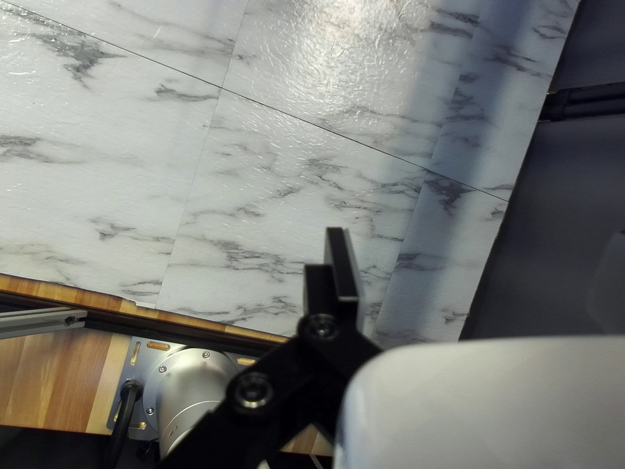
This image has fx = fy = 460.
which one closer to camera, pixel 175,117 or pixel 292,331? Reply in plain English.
Pixel 175,117 sits closer.
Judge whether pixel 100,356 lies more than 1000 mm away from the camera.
No.
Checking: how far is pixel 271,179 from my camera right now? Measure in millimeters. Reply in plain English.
It's about 575 mm away.
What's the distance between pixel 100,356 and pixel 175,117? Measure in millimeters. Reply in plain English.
300 mm or so.
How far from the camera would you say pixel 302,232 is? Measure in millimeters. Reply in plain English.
It's 603 mm away.
